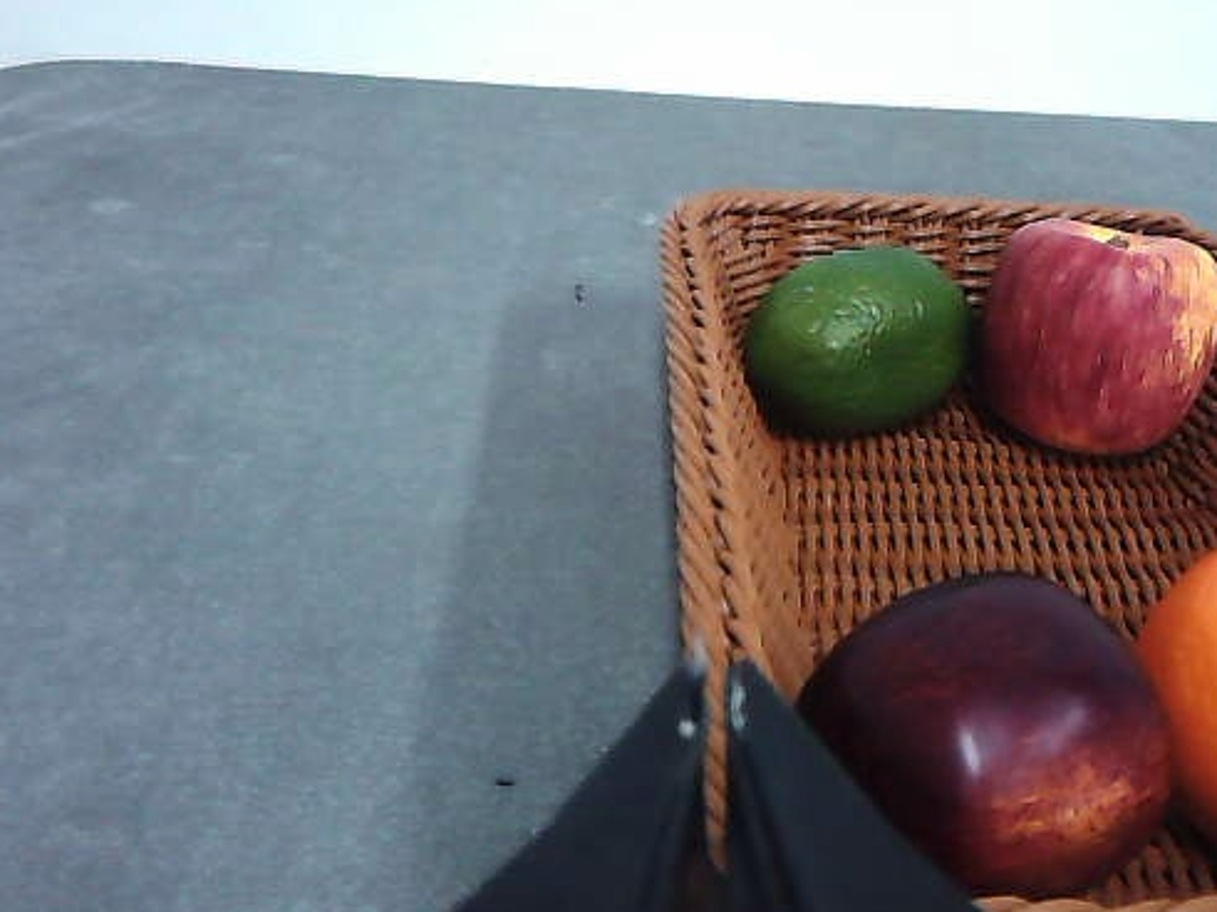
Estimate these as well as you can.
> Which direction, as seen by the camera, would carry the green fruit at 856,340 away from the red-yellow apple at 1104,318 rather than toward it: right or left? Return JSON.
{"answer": "left"}
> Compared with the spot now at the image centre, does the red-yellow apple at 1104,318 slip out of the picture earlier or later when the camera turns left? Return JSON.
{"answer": "earlier"}
